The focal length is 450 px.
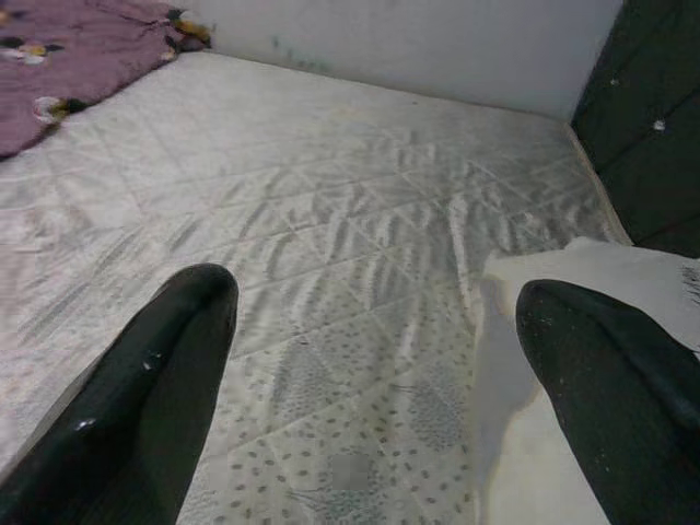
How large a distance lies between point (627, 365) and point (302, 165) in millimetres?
840

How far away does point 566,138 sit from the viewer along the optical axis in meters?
1.112

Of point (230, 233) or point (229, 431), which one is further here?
point (230, 233)

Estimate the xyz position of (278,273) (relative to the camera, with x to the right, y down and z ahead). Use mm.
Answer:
(-105, 18, 633)

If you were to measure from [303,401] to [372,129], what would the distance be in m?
0.723

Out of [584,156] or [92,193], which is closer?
[92,193]

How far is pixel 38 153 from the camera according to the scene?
0.795 m

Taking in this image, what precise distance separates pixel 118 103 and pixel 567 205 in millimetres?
978

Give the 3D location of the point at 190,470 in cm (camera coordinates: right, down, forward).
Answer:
(-2.9, 3.8, 8.0)

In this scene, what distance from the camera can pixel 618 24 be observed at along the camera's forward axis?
1.030 m

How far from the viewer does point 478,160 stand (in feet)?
3.216

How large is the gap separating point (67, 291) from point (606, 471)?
24.96 inches

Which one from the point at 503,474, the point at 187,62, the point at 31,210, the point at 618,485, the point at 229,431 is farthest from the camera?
the point at 187,62

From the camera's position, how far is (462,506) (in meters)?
0.426

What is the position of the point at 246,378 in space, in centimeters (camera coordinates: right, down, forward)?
(-11.8, 13.1, 49.7)

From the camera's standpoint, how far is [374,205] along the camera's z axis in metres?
0.798

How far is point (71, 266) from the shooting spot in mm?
596

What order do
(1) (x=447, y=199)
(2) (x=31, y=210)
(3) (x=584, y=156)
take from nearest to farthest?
(2) (x=31, y=210) → (1) (x=447, y=199) → (3) (x=584, y=156)

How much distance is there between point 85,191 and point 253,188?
26.8 centimetres

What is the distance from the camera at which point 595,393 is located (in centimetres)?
7.4

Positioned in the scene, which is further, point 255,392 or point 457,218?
point 457,218

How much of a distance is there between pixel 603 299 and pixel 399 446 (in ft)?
1.386

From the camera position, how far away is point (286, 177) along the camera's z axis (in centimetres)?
83.1
